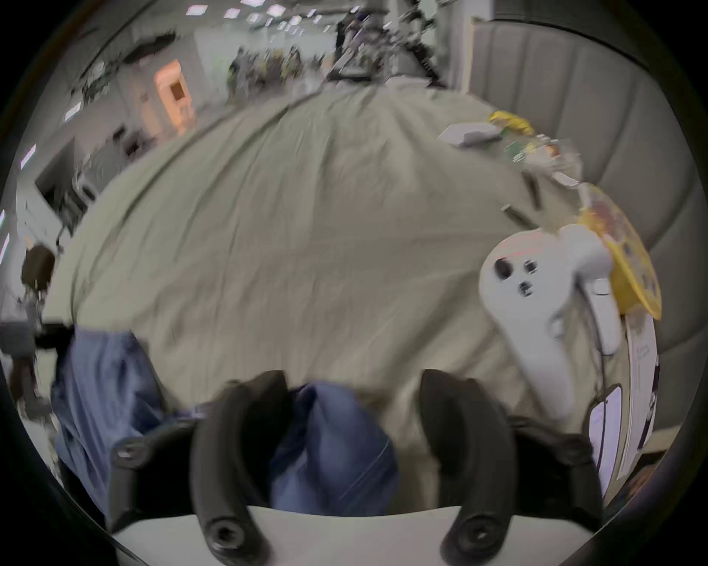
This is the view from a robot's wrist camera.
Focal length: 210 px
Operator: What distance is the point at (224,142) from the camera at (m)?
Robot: 0.299
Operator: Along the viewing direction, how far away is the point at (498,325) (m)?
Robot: 0.109
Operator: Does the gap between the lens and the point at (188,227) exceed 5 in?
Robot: Yes
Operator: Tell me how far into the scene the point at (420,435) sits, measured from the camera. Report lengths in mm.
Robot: 88
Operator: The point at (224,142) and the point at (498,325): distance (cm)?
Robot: 50.0
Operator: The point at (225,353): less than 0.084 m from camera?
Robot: No
